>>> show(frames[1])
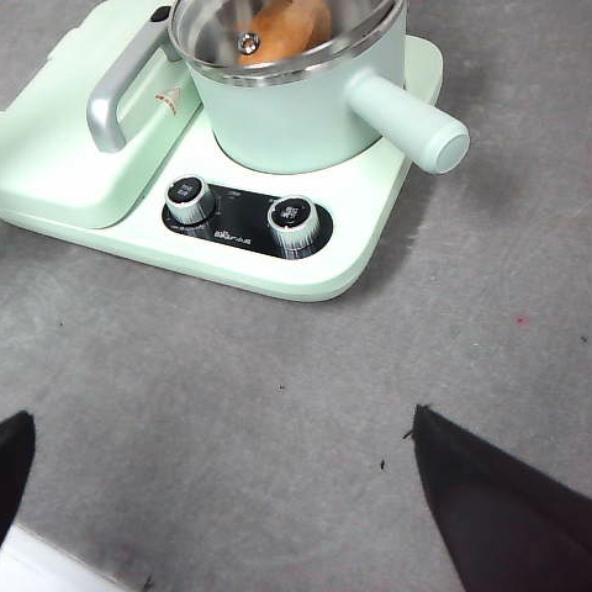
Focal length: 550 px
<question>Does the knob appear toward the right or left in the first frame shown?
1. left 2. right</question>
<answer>1.</answer>
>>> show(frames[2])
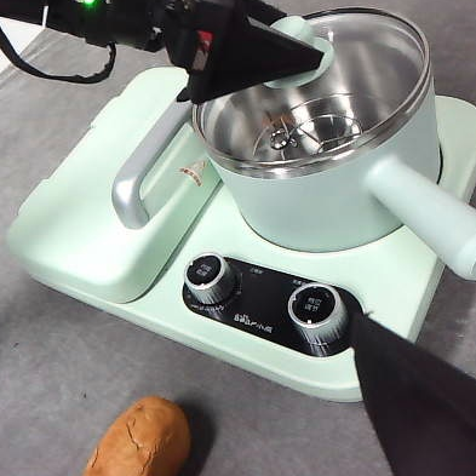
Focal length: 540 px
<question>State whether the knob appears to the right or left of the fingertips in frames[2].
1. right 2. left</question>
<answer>1.</answer>
